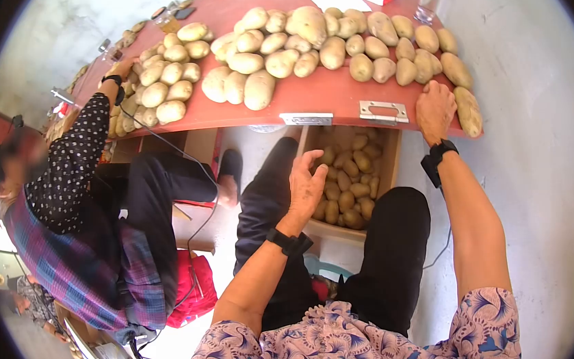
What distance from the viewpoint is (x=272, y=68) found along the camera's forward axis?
0.385m

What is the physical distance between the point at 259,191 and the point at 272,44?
33.9cm

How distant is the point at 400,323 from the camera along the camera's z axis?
0.310 m

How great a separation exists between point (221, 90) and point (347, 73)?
27.4 cm

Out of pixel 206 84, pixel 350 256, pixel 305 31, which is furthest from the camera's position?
pixel 350 256

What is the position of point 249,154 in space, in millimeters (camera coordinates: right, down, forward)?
(-158, -106, 868)

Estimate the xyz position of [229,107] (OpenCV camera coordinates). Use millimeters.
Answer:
(-127, -158, 435)

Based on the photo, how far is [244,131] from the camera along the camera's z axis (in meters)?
0.872

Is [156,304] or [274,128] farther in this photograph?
[274,128]

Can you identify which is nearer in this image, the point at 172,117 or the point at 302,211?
the point at 302,211

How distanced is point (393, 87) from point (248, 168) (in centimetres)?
64.4

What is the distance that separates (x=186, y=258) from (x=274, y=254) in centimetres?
34.9

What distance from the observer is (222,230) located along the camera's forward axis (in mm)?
809

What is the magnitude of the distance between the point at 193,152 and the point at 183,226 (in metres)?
0.402

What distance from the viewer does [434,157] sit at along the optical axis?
30.4 cm

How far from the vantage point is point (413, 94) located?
1.214 ft

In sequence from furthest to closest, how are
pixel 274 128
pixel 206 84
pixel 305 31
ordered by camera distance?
pixel 274 128 > pixel 206 84 > pixel 305 31

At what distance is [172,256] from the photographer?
1.523 feet

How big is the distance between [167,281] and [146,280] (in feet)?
0.207

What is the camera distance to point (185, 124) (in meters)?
0.467

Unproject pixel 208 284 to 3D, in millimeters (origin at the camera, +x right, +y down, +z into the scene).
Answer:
(-249, 328, 569)

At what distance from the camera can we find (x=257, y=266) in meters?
0.311

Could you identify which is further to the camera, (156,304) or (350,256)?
(350,256)
